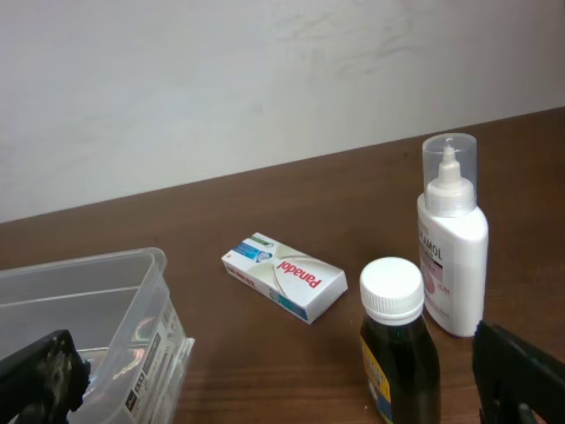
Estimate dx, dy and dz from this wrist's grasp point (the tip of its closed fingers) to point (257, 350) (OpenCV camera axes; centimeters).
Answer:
(-1.5, 8.0, 22.1)

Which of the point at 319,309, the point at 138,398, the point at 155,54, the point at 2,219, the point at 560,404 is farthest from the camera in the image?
the point at 2,219

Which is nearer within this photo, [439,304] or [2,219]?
[439,304]

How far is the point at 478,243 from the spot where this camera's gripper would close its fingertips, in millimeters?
191

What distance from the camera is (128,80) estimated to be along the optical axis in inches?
22.59

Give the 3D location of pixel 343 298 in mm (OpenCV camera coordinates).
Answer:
(54, 77, 345)

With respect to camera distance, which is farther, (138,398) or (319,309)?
(319,309)

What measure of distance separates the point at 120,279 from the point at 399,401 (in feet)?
0.736

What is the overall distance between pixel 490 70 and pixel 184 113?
0.456 metres

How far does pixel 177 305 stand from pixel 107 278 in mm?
93

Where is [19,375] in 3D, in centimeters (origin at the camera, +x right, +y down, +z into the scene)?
(-5.1, 3.2, 7.1)

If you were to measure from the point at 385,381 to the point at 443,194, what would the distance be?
0.116 meters

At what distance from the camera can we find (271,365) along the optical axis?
0.301 m

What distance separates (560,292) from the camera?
0.302m

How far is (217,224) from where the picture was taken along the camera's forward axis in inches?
20.17

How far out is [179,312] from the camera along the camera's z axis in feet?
1.236

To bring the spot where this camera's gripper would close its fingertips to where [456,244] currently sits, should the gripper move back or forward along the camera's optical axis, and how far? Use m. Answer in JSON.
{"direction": "forward", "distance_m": 0.147}

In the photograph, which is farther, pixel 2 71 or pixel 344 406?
pixel 2 71

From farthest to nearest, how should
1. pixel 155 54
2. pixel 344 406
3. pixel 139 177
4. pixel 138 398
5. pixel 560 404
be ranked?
pixel 139 177 > pixel 155 54 > pixel 344 406 > pixel 138 398 > pixel 560 404

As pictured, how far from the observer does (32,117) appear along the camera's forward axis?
602 millimetres

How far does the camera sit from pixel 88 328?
1.151 feet

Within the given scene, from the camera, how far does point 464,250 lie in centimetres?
24.1

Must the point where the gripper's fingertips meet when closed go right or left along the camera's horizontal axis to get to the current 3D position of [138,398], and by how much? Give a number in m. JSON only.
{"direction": "left", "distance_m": 0.083}

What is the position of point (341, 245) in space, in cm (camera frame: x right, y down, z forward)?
(6.3, 3.6, 41.2)

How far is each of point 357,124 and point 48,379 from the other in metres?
0.576

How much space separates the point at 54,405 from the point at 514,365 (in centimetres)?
9.7

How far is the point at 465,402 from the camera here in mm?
247
